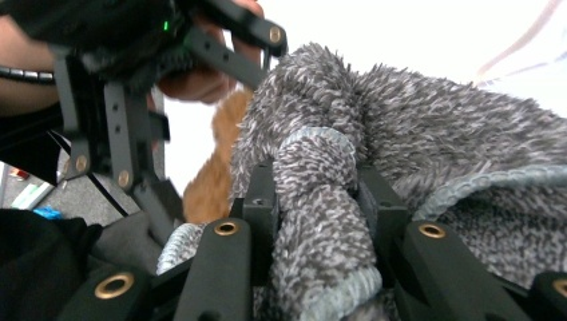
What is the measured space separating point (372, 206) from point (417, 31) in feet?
1.063

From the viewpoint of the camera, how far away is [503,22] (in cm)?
30.9

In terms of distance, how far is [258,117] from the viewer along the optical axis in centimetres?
11.3

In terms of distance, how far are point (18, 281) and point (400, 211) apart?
0.997 feet

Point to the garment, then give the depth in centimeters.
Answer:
(415, 134), 11.0 centimeters

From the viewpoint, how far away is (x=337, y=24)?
1.195 feet

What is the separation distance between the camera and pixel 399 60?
1.014 ft

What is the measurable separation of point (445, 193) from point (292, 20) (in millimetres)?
359

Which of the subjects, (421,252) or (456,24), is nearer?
(421,252)

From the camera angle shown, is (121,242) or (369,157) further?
(121,242)

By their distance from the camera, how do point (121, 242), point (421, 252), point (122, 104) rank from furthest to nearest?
point (121, 242)
point (122, 104)
point (421, 252)

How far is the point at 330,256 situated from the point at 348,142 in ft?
0.141

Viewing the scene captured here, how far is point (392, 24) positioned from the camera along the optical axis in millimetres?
344

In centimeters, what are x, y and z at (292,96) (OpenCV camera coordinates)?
(0.3, -2.3, 10.6)

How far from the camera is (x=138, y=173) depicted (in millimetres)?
150

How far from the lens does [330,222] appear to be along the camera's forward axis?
71mm

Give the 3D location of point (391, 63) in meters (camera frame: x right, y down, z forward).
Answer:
(0.115, -0.103, 0.309)

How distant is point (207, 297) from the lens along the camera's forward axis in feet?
0.161
